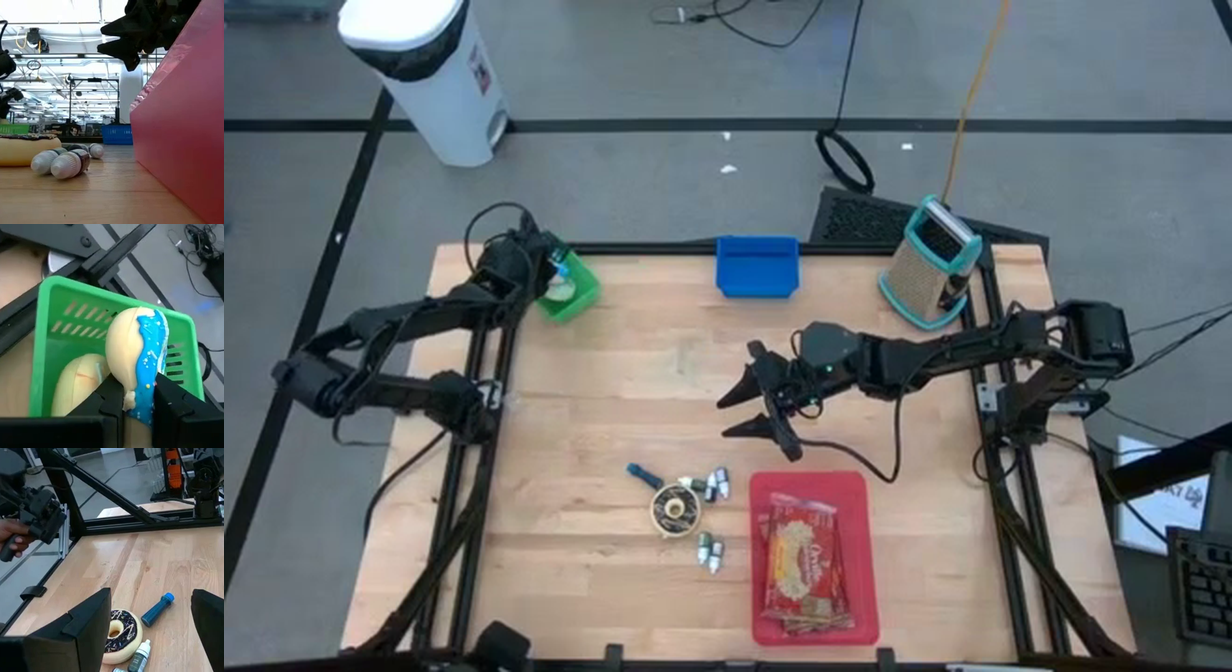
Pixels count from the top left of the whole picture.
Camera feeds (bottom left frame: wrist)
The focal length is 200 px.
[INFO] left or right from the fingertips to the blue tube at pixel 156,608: right
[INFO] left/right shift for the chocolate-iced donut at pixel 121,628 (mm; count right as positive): -25
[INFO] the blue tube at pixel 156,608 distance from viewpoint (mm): 313
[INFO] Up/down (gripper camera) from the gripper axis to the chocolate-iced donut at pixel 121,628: down
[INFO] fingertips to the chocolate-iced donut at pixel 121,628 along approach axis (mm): 138
